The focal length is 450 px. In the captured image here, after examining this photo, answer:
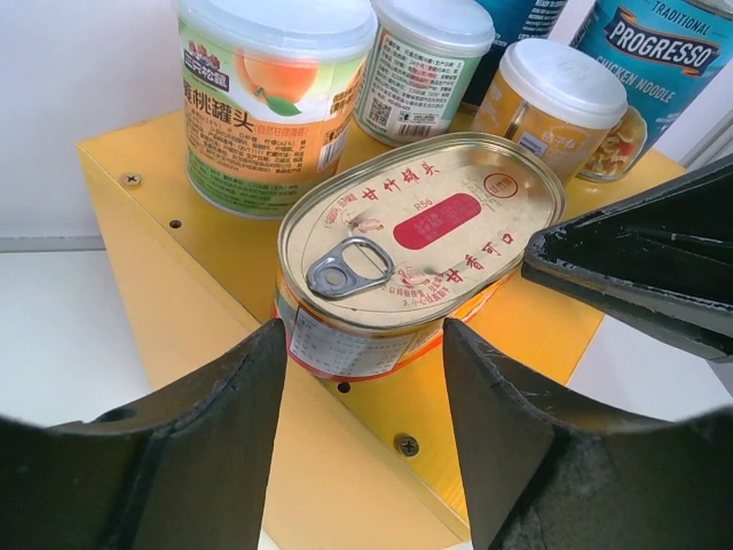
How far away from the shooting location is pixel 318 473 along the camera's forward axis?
0.750 feet

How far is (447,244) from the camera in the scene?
170 mm

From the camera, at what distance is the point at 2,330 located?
1.582ft

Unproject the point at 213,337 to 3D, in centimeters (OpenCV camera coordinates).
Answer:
(-7.8, 3.1, 22.3)

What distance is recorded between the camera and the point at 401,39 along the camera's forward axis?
0.224m

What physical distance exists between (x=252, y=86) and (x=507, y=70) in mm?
128

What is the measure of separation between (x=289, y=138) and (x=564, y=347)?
0.513 feet

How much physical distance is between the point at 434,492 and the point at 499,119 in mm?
177

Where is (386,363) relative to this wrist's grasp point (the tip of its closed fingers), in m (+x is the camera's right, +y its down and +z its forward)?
(0.008, 0.013, 0.011)

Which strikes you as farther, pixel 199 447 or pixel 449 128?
pixel 449 128

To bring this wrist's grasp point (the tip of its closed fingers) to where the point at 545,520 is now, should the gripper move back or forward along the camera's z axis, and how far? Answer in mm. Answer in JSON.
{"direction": "back", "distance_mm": 81}

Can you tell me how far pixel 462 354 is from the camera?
11.8 cm

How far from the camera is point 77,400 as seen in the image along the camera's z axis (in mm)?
459

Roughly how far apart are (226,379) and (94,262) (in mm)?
564

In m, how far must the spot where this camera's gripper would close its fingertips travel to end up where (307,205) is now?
0.050

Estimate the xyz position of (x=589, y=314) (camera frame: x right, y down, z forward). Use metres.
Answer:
(0.113, 0.020, 0.228)

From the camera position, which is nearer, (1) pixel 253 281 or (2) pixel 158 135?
(1) pixel 253 281

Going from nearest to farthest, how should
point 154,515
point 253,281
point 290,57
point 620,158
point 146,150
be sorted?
point 154,515 → point 290,57 → point 253,281 → point 146,150 → point 620,158

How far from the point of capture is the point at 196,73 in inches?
6.36

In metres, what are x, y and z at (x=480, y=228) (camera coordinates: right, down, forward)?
(0.045, -0.019, 0.181)

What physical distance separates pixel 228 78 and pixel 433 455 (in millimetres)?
154

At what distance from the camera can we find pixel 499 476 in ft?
0.281

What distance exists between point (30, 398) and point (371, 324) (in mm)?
479

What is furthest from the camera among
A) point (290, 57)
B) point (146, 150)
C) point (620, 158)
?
point (620, 158)

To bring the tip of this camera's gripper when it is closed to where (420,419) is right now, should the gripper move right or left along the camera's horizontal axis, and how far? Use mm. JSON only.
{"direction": "right", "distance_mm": 22}

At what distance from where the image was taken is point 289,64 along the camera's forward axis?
0.494ft

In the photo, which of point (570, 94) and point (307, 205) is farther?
point (570, 94)
